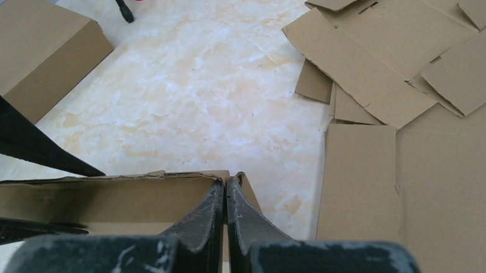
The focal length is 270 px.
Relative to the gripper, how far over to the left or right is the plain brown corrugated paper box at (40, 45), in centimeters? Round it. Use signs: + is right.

-30

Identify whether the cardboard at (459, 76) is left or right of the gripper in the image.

right

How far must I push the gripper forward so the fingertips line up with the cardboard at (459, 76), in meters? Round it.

0.14

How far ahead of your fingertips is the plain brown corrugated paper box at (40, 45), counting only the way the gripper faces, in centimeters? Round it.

31

